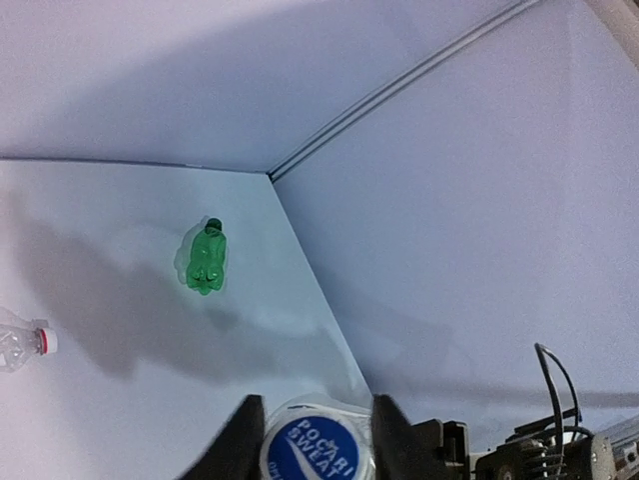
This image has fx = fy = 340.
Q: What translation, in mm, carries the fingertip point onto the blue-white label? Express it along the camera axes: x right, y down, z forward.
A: -1, 3, -15
